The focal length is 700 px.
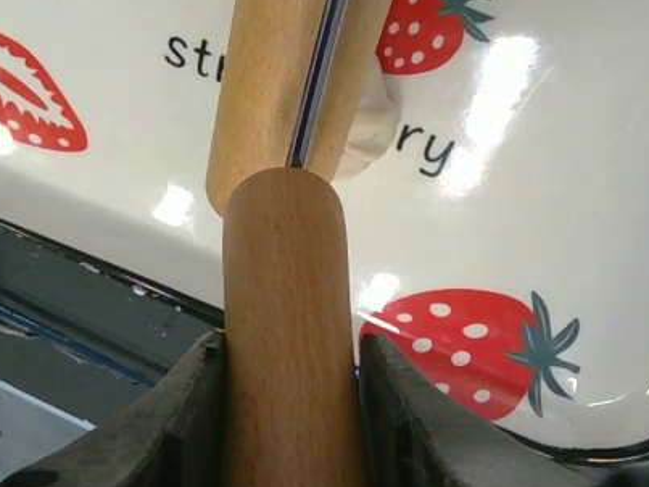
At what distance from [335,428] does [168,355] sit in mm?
243

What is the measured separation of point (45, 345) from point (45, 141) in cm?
12.8

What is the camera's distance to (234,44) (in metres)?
0.183

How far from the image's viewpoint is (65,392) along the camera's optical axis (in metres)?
0.385

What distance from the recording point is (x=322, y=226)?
5.89 inches

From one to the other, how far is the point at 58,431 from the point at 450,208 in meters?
0.287

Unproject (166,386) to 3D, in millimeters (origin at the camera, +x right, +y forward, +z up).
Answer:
(-25, 108, -22)

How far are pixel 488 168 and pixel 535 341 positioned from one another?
7.8 centimetres

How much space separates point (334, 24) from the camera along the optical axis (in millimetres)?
166

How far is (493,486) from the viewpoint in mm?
69

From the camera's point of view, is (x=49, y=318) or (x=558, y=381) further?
(x=49, y=318)

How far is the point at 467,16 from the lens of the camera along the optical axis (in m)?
0.215

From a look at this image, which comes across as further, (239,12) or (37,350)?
(37,350)

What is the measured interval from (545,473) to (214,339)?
0.075 metres

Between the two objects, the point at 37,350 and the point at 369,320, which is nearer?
the point at 369,320

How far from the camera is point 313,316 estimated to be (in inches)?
5.26

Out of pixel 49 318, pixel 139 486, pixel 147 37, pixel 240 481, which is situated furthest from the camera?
pixel 49 318

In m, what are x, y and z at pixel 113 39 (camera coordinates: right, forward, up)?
(-0.077, 0.253, 0.074)

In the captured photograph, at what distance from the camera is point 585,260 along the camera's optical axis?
0.250m

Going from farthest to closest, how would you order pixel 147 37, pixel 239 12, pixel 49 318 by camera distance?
pixel 49 318 → pixel 147 37 → pixel 239 12

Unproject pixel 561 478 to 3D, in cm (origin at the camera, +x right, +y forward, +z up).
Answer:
(2.5, 7.2, -2.4)

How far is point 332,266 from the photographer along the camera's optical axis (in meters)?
0.144
